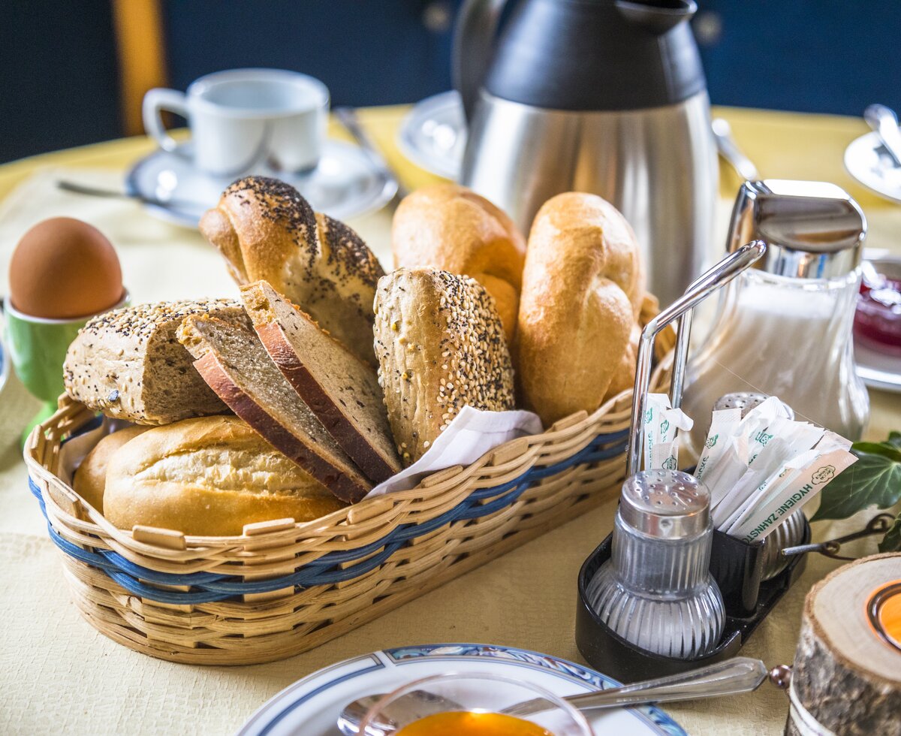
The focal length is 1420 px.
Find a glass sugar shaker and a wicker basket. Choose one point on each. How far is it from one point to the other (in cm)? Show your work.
Glass sugar shaker: pixel (788, 309), depth ≈ 63.9 cm
Wicker basket: pixel (323, 552), depth ≈ 53.4 cm
Offset in the image plane ≈ 22.1 cm
Depth offset = 63.9 − 53.4 = 10.5 cm
Straight-line distance = √(offset in the image plane² + depth offset²) = √(22.1² + 10.5²) = 24.5 cm
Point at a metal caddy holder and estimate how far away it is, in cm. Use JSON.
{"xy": [727, 550], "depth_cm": 55.1}
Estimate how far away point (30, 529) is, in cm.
62.9
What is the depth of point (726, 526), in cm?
55.4
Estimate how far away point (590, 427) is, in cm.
61.1
